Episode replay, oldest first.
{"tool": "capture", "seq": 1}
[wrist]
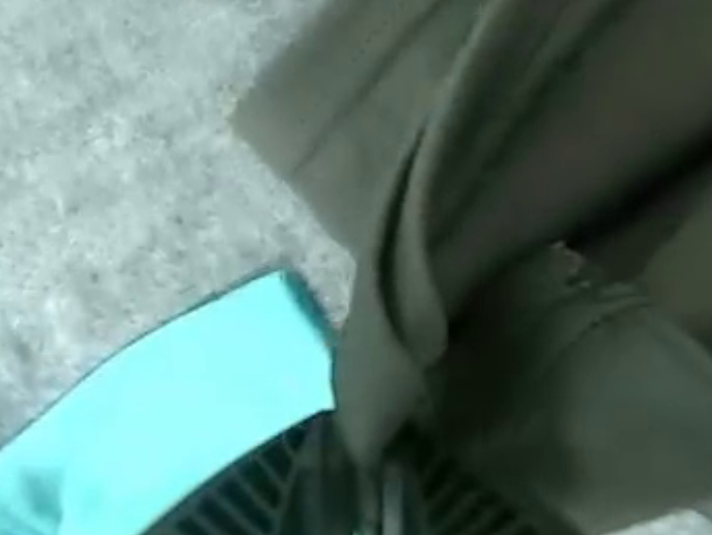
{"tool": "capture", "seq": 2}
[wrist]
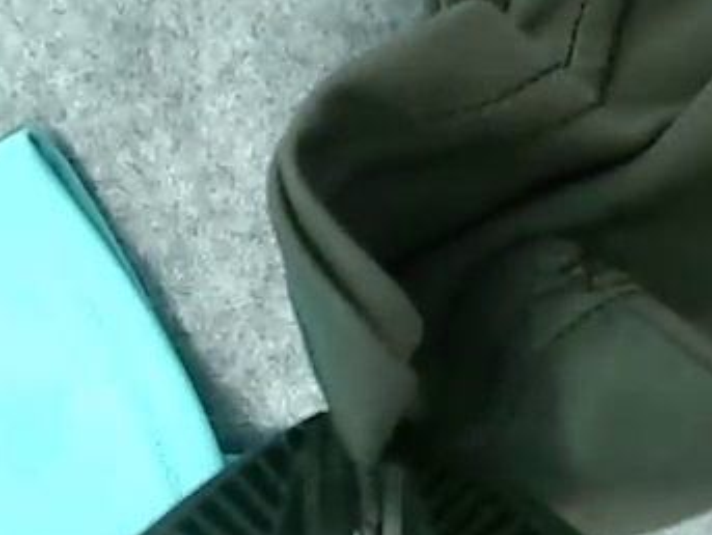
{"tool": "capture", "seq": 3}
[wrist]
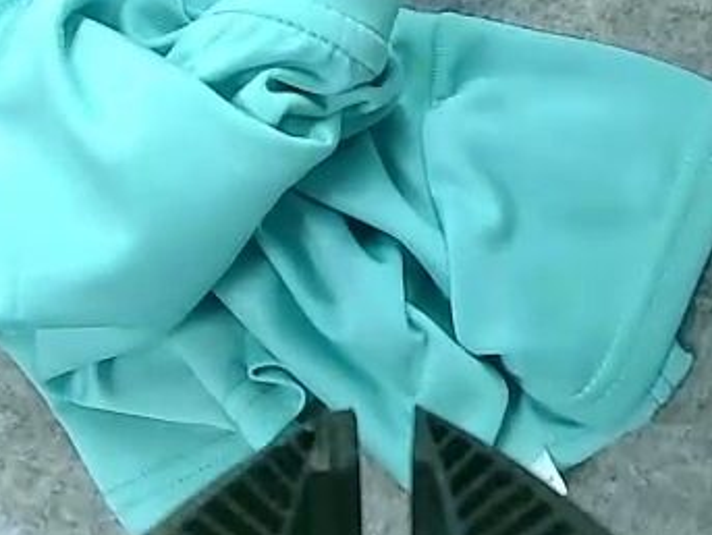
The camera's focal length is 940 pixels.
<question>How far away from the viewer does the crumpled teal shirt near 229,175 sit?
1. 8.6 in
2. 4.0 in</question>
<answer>1</answer>
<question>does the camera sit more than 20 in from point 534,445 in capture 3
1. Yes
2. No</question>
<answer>2</answer>
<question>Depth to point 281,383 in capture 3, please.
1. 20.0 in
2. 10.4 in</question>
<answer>2</answer>
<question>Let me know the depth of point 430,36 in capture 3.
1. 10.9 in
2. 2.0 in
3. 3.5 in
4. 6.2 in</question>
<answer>1</answer>
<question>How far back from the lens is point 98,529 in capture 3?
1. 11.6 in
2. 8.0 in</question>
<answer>1</answer>
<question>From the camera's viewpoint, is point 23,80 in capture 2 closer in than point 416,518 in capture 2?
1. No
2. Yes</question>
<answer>1</answer>
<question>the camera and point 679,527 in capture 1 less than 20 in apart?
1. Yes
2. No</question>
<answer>1</answer>
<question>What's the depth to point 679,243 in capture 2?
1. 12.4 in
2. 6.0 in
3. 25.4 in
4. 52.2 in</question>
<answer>2</answer>
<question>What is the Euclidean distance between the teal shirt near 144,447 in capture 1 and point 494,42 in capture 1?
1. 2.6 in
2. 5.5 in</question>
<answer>2</answer>
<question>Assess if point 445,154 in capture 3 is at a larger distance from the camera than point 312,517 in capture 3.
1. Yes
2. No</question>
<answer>1</answer>
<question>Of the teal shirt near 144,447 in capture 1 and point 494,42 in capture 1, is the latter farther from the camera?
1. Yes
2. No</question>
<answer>2</answer>
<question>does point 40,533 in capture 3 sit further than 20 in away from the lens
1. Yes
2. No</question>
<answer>2</answer>
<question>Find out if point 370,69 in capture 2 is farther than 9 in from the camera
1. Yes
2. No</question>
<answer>2</answer>
